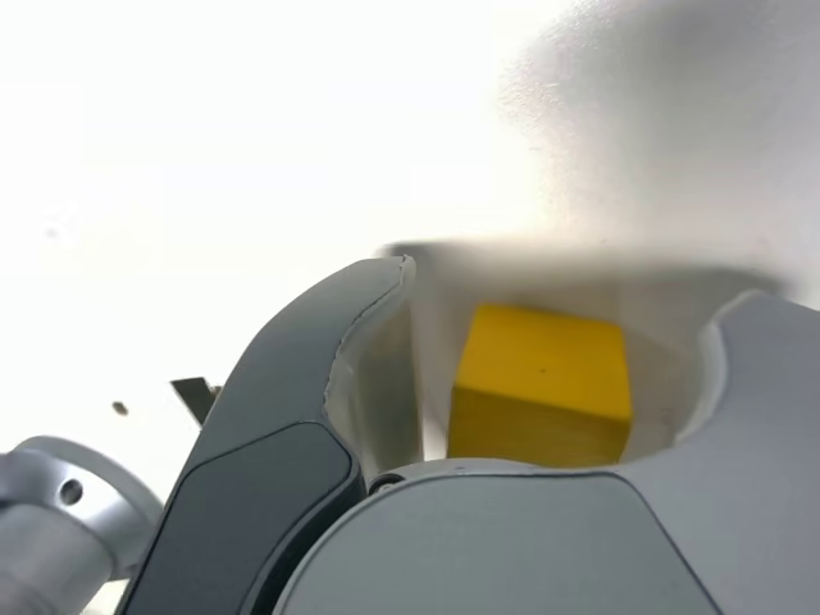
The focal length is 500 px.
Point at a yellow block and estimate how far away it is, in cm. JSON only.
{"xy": [542, 381], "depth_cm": 11.8}
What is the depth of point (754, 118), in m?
0.11
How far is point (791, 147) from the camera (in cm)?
10.8
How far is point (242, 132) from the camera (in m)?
0.14
